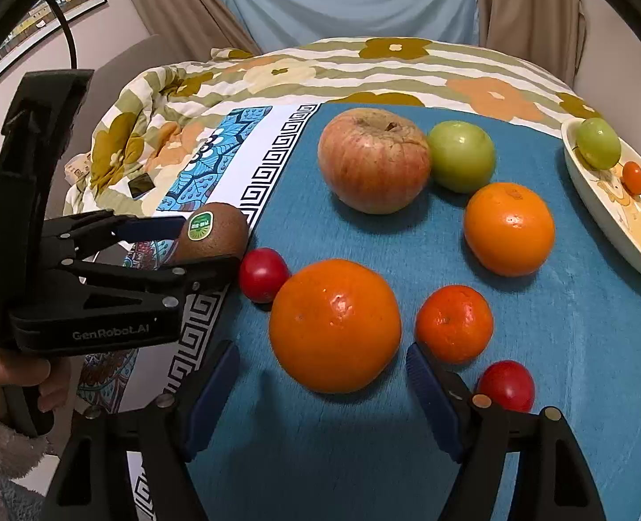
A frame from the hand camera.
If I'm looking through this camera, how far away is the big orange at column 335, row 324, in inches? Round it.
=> Approximately 4 in
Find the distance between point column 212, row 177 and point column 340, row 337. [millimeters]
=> Approximately 219 mm
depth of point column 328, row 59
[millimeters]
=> Approximately 800 mm
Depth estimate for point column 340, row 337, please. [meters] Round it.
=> Approximately 0.10 m
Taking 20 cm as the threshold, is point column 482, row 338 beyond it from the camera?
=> No
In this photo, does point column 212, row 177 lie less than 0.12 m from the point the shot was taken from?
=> No
